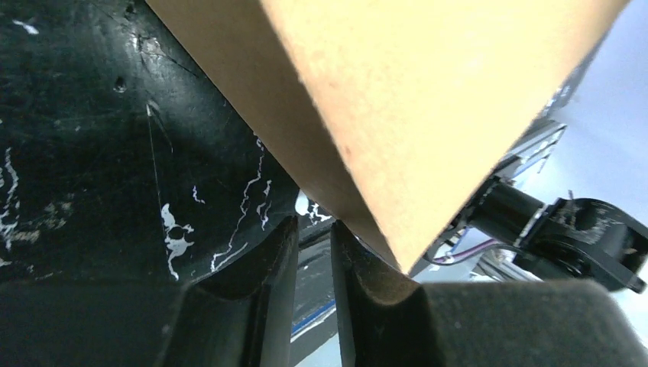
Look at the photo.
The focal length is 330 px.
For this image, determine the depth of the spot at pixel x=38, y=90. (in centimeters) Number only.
7.6
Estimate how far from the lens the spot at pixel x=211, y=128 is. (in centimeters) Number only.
11.2
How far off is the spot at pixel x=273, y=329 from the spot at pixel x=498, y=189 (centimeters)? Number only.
36.4
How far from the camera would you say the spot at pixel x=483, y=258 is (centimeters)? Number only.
67.1
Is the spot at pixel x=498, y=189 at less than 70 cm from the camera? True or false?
true
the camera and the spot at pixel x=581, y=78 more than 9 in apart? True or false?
true
